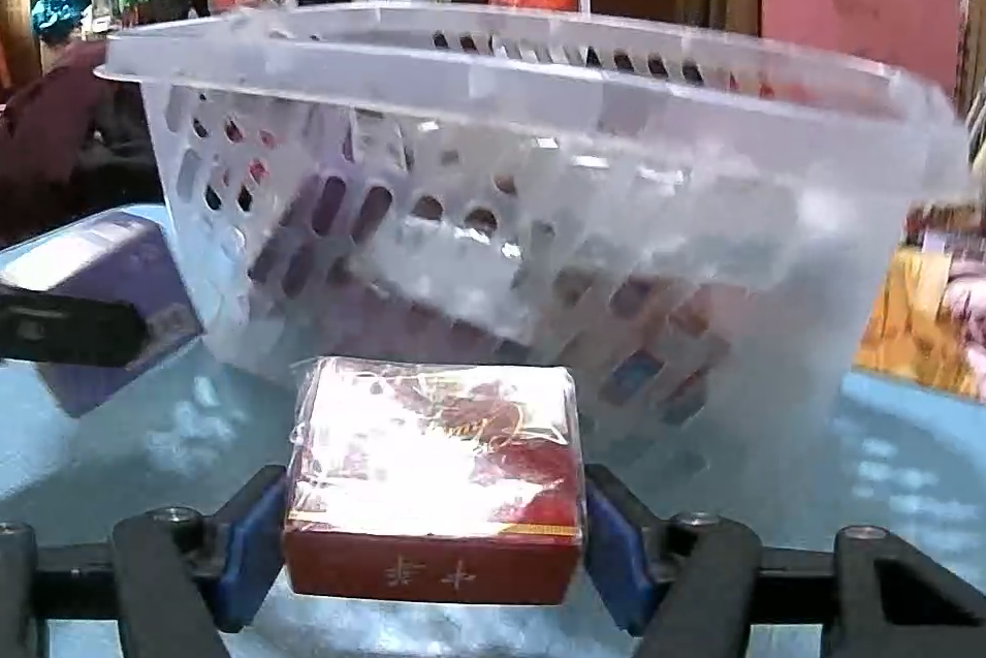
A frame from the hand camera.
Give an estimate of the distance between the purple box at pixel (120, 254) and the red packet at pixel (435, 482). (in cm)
12.9 centimeters
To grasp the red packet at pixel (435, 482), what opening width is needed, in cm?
4.7 centimeters
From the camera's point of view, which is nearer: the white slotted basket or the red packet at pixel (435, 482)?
the red packet
